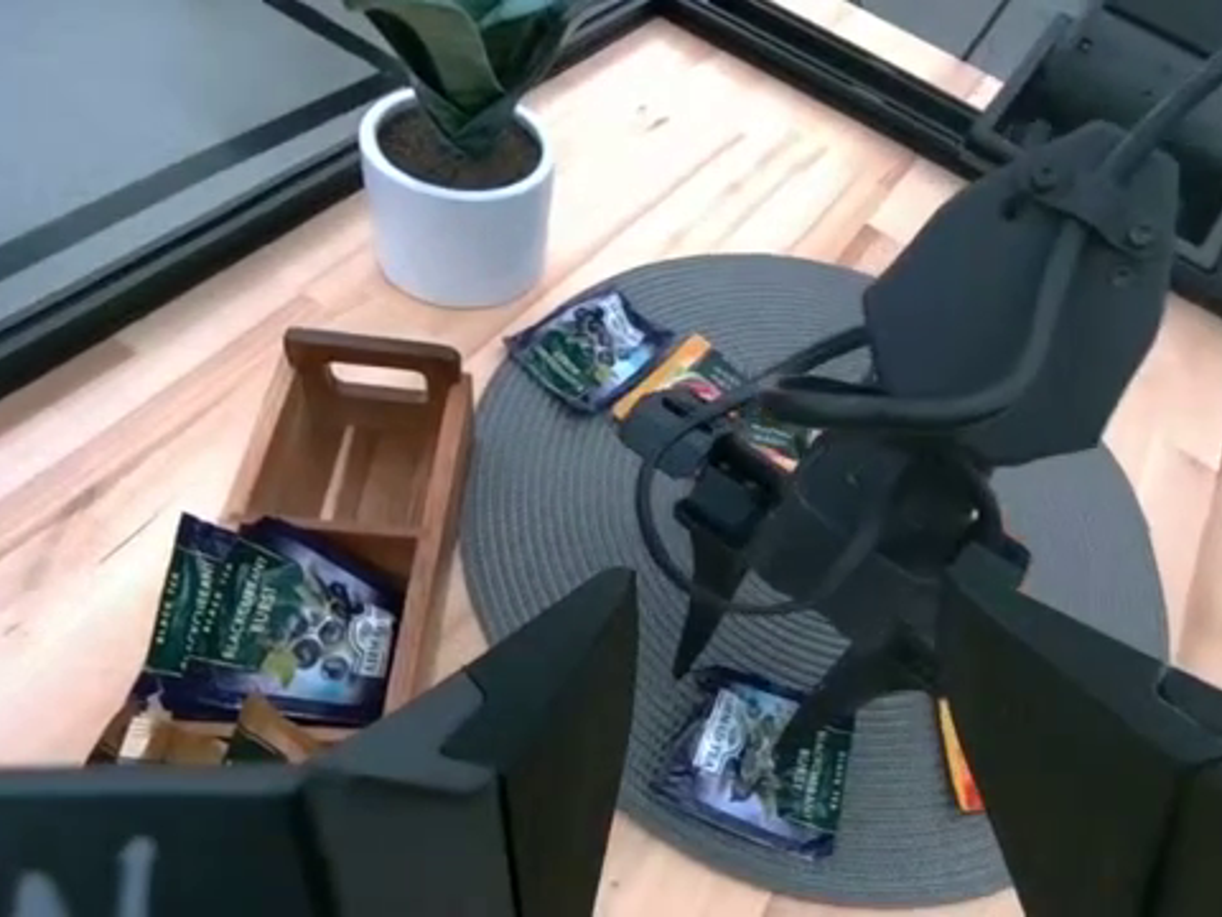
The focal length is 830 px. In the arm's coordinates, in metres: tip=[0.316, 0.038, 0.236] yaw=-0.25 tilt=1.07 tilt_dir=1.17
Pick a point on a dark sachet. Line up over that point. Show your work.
Dark sachet: pixel (752, 793)
Where the gripper would land: below the picture
Gap right in the picture ≈ 0.062 m
Gap up in the picture ≈ 0.055 m
Picture right, in the arm's axes = (cos(yaw), sin(yaw)) = (cos(-0.25), sin(-0.25)) = (0.969, -0.247)
Picture up, in the arm's axes = (-sin(yaw), cos(yaw)) = (0.247, 0.969)
Move = gap right × picture right + gap up × picture up = 0.062 × (0.969, -0.247) + 0.055 × (0.247, 0.969) = (0.074, 0.038) m
Goal = tip + move = (0.316, 0.038) + (0.074, 0.038) = (0.390, 0.076) m
Length of the move = √(0.074² + 0.038²) = 0.083 m
Lined up before moving (within 0.02 m)? 0.083 ≥ 0.02, so no
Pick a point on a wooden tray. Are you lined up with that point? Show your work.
Wooden tray: pixel (362, 436)
Where the gripper would land: below the picture
Gap right in the picture ≈ -0.119 m
Gap up in the picture ≈ 0.192 m
Picture right, in the arm's axes = (cos(yaw), sin(yaw)) = (cos(-0.25), sin(-0.25)) = (0.969, -0.247)
Picture up, in the arm's axes = (-sin(yaw), cos(yaw)) = (0.247, 0.969)
Move = gap right × picture right + gap up × picture up = -0.119 × (0.969, -0.247) + 0.192 × (0.247, 0.969) = (-0.068, 0.215) m
Goal = tip + move = (0.316, 0.038) + (-0.068, 0.215) = (0.248, 0.253) m
Length of the move = √((-0.068)² + 0.215²) = 0.225 m
Lined up (within 0.02 m)? 0.225 ≥ 0.02, so no
